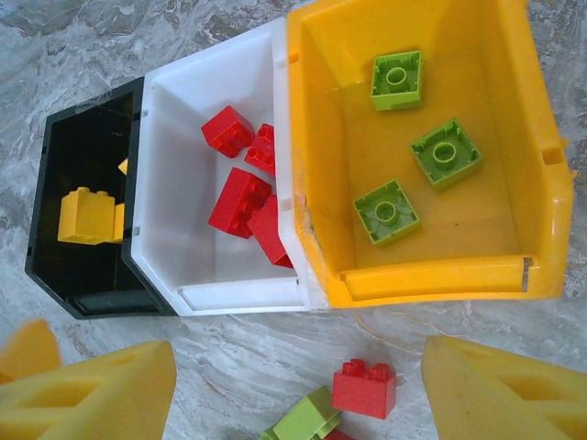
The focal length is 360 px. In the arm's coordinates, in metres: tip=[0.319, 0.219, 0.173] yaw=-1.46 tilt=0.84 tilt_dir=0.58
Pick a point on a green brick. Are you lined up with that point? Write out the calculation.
Green brick: pixel (447, 156)
Spot straight below the gripper: (409, 334)
Error right in the image ~ 0.038 m
Error up in the image ~ 0.106 m
Image right, in the arm's axes = (cos(yaw), sin(yaw)) = (cos(-1.46), sin(-1.46)) = (0.111, -0.994)
Image up, in the arm's axes = (-sin(yaw), cos(yaw)) = (0.994, 0.111)
Move = error right * image right + error up * image up = 0.038 * (0.111, -0.994) + 0.106 * (0.994, 0.111) = (0.110, -0.026) m
Goal = tip + move = (0.319, 0.219) + (0.110, -0.026) = (0.429, 0.193) m
Distance to move = sqrt(0.110**2 + (-0.026)**2) = 0.113 m
Lined up (within 0.02 m)? 0.113 >= 0.02, so no
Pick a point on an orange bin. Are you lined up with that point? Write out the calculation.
Orange bin: pixel (492, 237)
Spot straight below the gripper: (409, 334)
Error right in the image ~ 0.055 m
Error up in the image ~ 0.055 m
Image right, in the arm's axes = (cos(yaw), sin(yaw)) = (cos(-1.46), sin(-1.46)) = (0.111, -0.994)
Image up, in the arm's axes = (-sin(yaw), cos(yaw)) = (0.994, 0.111)
Move = error right * image right + error up * image up = 0.055 * (0.111, -0.994) + 0.055 * (0.994, 0.111) = (0.061, -0.049) m
Goal = tip + move = (0.319, 0.219) + (0.061, -0.049) = (0.380, 0.170) m
Distance to move = sqrt(0.061**2 + (-0.049)**2) = 0.078 m
Lined up (within 0.02 m)? 0.078 >= 0.02, so no
